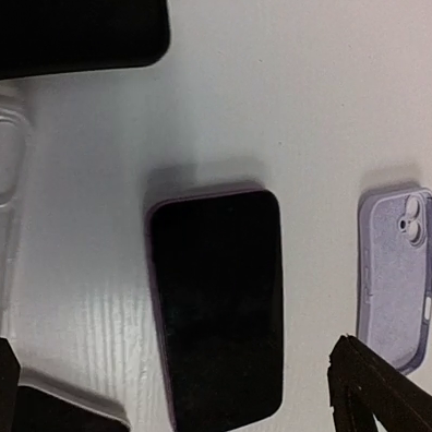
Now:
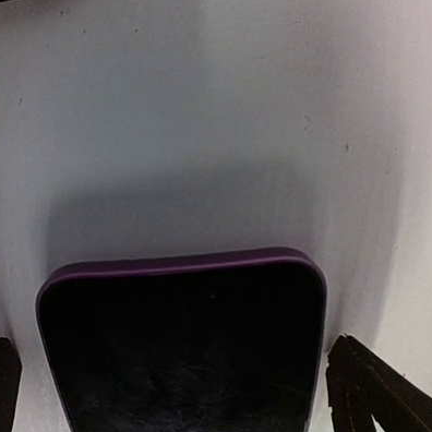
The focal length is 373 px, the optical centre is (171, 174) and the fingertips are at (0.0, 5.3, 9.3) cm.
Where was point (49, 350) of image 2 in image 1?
[151, 248]
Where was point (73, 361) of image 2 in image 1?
[164, 254]
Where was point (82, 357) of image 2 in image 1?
[169, 250]
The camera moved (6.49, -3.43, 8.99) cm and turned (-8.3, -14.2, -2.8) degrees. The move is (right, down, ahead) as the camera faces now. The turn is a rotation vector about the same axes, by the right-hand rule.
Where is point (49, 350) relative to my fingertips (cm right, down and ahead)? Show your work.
Same point in image 1: (151, 248)
Lens distortion: large, but it mostly cancels out here
Corrected for the turn = (151, 248) rotated by (8.3, 14.2, 2.8) degrees = (242, 195)
Parallax in x = 242 − 49 = 193 px
Pixels from centre = 242 − 171 = 71 px
Depth = (focal length × move right − pixels from centre × move ahead) / parallax = (373 × 6.49 − 71 × 8.99) / 193 = (2420.77 − 638.29) / 193 = 1782.48 / 193 = 9.2 cm
Right of the camera ≈ -3.4 cm
Down from the camera ≈ 4.9 cm
From the fingertips = (right, down, depth) − fingertips = (-3.4, 4.9, 9.2) − (0.0, 5.3, 9.3) = (-3.4, -0.4, -0.1) cm
Between the fingers? maybe
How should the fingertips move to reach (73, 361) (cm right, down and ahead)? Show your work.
Same point in image 1: (164, 254)
Lens distortion: large, but it mostly cancels out here
Corrected for the turn = (164, 254) rotated by (8.3, 14.2, 2.8) degrees = (255, 202)
Parallax in x = 255 − 73 = 182 px
Pixels from centre = 255 − 171 = 84 px
Depth = (focal length × move right − pixels from centre × move ahead) / parallax = (373 × 6.49 − 84 × 8.99) / 182 = (2420.77 − 755.16) / 182 = 1665.61 / 182 = 9.2 cm
Right of the camera ≈ -2.7 cm
Down from the camera ≈ 5.1 cm
From the fingertips = (right, down, depth) − fingertips = (-2.7, 5.1, 9.2) − (0.0, 5.3, 9.3) = (-2.7, -0.2, -0.1) cm
Between the fingers? maybe
